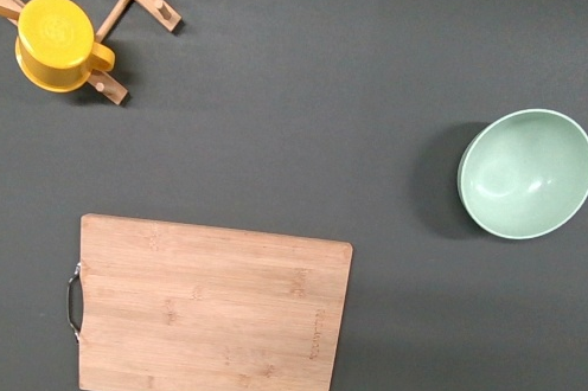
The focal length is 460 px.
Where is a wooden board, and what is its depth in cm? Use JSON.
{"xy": [206, 316], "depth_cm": 58.0}
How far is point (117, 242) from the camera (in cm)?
56.6
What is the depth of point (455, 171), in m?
0.53
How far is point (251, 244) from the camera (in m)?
0.55
